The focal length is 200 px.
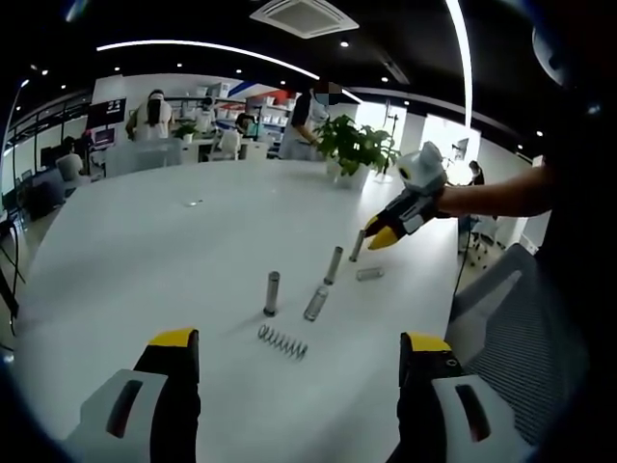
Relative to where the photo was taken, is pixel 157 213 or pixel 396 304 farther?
pixel 157 213

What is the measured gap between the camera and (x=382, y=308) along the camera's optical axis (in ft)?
0.853

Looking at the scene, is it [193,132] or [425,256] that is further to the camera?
[193,132]

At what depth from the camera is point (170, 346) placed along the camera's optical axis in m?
0.076

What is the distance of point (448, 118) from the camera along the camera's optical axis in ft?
10.222

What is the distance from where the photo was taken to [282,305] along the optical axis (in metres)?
0.240

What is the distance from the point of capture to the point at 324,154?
889mm

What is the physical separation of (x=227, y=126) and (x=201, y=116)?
1.352 metres

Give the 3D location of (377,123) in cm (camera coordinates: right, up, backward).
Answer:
(189.1, 294.1, -434.1)

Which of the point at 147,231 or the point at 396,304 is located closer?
the point at 396,304

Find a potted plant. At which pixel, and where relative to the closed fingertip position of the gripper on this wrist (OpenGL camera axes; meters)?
(356,147), offset (0.218, 0.445, -0.654)

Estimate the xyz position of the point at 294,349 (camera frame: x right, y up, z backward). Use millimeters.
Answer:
(-9, -113, -188)

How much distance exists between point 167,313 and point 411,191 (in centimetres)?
40.9

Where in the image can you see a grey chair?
[521,319]

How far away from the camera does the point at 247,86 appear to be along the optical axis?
3970mm

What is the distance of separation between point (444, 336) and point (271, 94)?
18.947ft

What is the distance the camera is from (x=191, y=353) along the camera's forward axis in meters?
0.076

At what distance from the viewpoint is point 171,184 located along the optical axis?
58.0 cm

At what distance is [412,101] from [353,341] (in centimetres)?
544.9
